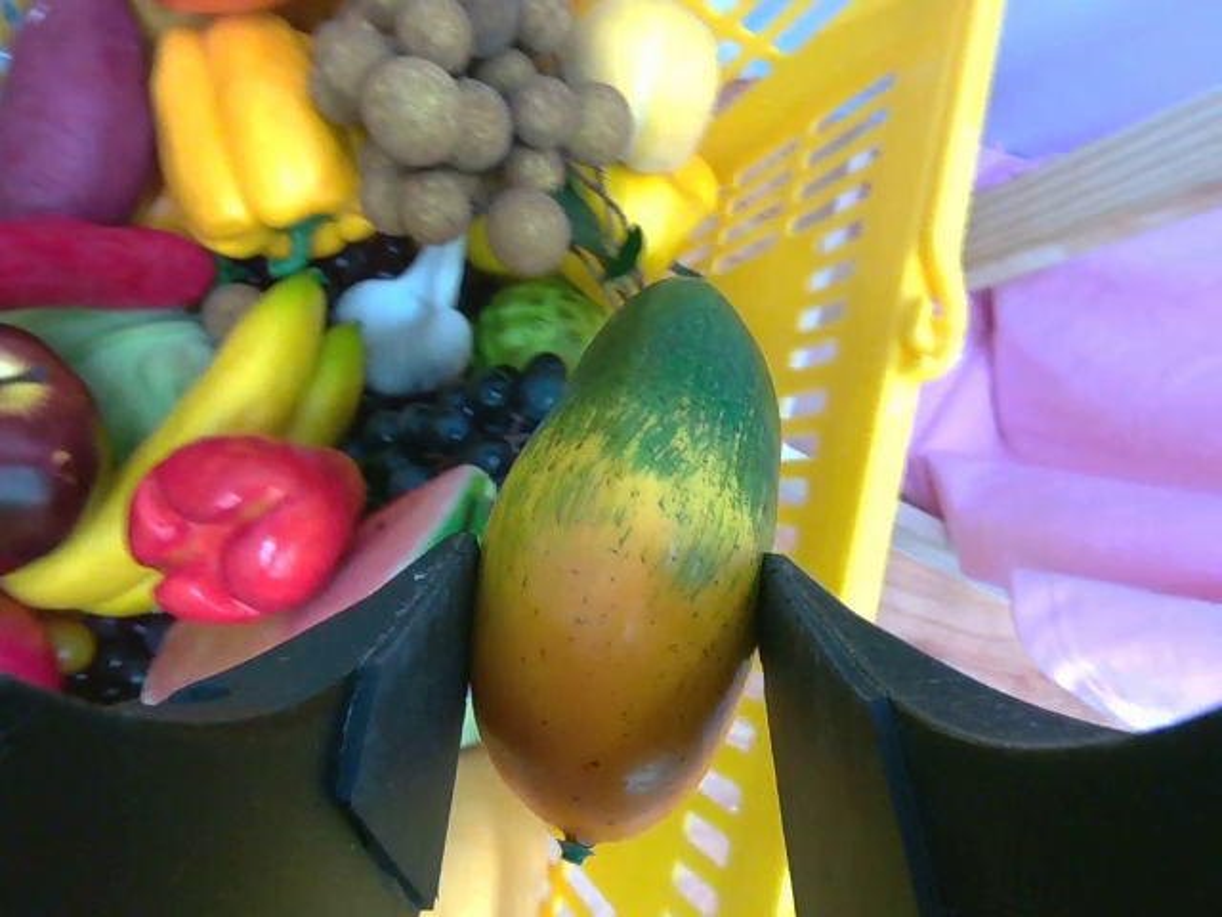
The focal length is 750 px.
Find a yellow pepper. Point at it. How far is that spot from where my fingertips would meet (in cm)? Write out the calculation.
Where the fingertips would meet: at (618, 558), depth ≈ 14.9 cm
Yellow pepper: at (260, 176), depth ≈ 25.3 cm
Forward = object depth - fingertip depth = 25.3 - 14.9 = 10.4 cm
Right of the fingertips ≈ -12.3 cm
Down from the fingertips ≈ -11.7 cm
Total distance = sqrt(forward^2 + right^2 + down^2) = sqrt(10.4^2 + (-12.3)^2 + (-11.7)^2) = 19.9 cm
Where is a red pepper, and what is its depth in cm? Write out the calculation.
Position in the image: (243, 520)
Opposite edges: (246, 436), (246, 619)
Span in pixels = 619 - 436 = 183 px
Real span ≈ 5.6 cm
Depth = focal length * real span / span in pixels = 750 * 5.6 / 183 = 23.0 cm
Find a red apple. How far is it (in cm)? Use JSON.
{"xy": [52, 453], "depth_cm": 21.3}
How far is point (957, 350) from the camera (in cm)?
22.0
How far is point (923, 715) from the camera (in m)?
0.068
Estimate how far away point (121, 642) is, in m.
0.304
